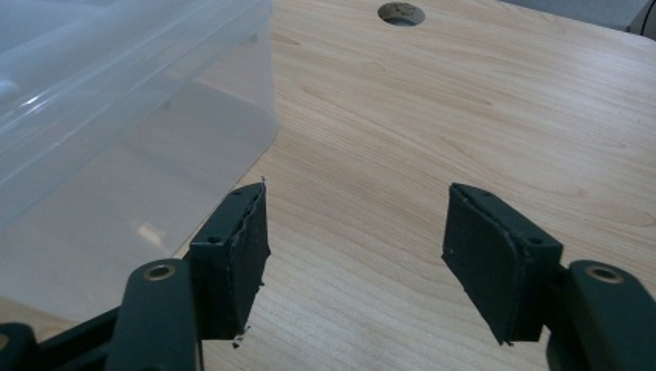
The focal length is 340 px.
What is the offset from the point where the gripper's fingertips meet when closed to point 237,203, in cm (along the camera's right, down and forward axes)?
(-3.2, -0.2, -2.5)

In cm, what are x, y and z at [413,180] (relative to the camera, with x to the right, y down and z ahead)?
(5.7, -0.3, 22.4)

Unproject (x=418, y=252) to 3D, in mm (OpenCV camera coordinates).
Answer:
(52, 39, 194)

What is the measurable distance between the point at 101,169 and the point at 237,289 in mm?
90

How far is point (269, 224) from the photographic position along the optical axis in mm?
201

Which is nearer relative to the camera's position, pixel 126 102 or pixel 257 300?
pixel 126 102

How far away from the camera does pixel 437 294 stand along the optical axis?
0.180 meters

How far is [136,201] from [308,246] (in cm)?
9.1

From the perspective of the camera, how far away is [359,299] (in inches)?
6.98

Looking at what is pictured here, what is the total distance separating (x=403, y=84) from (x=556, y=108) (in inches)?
4.90

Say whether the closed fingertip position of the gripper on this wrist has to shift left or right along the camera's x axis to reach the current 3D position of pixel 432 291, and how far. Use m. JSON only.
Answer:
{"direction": "right", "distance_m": 0.048}

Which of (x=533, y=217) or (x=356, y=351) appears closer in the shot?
(x=356, y=351)

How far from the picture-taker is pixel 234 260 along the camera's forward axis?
0.232ft

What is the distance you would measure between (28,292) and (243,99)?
0.419 feet

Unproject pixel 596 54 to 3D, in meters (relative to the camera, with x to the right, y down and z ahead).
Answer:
(0.256, -0.124, 0.317)

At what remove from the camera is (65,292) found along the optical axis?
0.462 ft

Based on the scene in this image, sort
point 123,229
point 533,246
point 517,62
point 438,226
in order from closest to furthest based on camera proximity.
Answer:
point 533,246 → point 123,229 → point 438,226 → point 517,62

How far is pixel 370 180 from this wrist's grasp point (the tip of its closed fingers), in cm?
11.3

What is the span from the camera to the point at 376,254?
7.57 inches

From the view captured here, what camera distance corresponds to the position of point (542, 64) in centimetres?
30.6

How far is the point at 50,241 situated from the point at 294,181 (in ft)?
0.423

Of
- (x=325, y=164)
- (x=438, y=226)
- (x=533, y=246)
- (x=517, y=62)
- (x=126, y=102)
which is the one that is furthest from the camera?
(x=517, y=62)

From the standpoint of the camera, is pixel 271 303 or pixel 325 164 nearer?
pixel 271 303

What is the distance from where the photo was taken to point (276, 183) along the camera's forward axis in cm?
21.9

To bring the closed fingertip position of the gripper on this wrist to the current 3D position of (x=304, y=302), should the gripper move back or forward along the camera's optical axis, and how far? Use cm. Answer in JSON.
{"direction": "forward", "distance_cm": 6.3}

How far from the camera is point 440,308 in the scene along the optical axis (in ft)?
0.576

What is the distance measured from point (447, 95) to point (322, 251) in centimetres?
17.2
